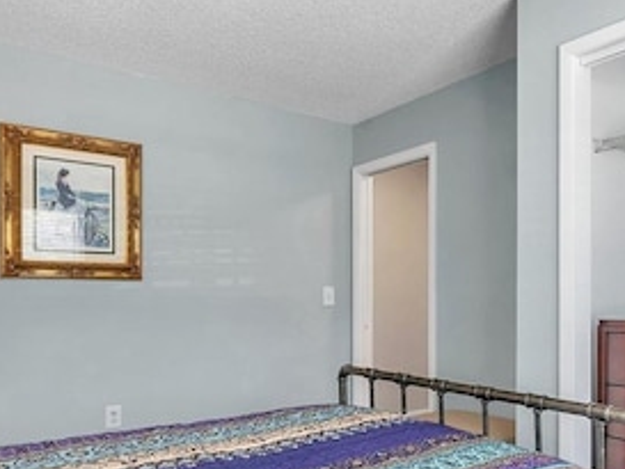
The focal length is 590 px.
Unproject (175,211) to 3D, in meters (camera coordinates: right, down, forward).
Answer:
(-0.79, -0.11, 3.73)

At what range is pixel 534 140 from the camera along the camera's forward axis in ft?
7.86

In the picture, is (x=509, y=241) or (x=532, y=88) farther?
(x=509, y=241)

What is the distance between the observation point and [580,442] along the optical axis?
2.11m

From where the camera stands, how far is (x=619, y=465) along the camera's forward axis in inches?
82.7

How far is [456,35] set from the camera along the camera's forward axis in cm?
297

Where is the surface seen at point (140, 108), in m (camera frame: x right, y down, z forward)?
(-0.95, -0.70, 3.68)

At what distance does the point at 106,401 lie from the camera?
340 centimetres

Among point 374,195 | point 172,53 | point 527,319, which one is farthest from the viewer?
point 374,195

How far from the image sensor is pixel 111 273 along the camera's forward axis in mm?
3493

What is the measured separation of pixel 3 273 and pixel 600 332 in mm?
2907

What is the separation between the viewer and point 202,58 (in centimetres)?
340

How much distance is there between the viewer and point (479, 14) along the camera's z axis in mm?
2746

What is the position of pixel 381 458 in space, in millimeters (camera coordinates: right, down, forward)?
(192, 609, 1522)

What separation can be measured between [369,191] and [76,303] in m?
2.08

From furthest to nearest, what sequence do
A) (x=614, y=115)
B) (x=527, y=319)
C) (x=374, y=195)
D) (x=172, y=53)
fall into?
(x=374, y=195), (x=172, y=53), (x=614, y=115), (x=527, y=319)

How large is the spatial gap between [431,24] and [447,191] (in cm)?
108

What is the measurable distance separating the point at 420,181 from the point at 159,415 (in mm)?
2968

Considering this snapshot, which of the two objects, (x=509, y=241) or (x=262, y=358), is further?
(x=262, y=358)

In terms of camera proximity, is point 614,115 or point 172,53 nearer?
point 614,115

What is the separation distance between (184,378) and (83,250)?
0.93m

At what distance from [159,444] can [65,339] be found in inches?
71.2

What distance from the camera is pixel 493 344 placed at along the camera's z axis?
3224 mm
